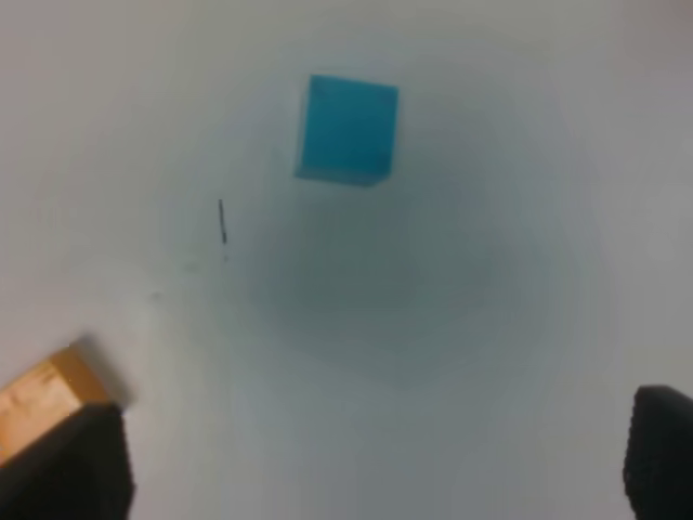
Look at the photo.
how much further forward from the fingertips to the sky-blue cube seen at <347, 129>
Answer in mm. About 190 mm along the axis.
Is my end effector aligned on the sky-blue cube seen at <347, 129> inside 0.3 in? No.
